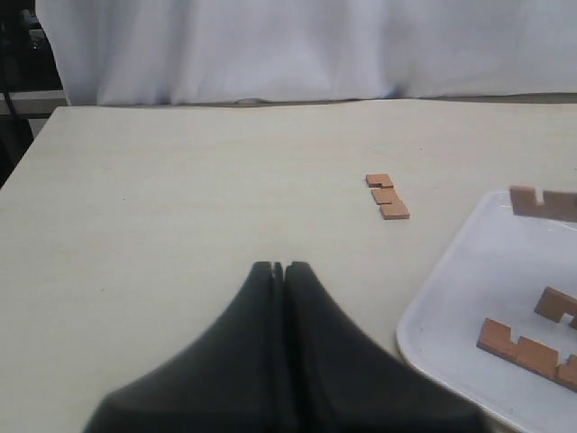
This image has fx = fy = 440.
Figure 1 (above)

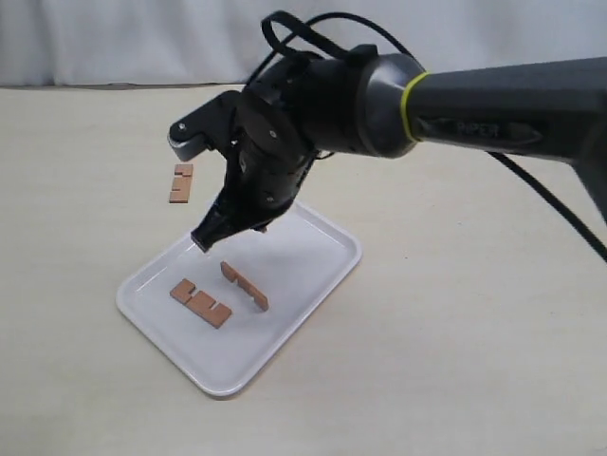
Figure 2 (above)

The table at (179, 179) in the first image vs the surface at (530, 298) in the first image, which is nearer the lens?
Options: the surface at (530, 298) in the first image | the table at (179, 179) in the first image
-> the surface at (530, 298) in the first image
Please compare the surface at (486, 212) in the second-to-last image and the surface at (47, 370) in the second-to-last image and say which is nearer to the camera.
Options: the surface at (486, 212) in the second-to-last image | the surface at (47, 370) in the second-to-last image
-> the surface at (47, 370) in the second-to-last image
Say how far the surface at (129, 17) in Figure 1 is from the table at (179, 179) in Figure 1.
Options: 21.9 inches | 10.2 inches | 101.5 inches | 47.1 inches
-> 10.2 inches
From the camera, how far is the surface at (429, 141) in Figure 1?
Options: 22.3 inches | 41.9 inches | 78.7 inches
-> 22.3 inches
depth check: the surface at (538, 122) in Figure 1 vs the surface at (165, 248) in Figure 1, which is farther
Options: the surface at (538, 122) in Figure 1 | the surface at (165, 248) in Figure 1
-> the surface at (538, 122) in Figure 1
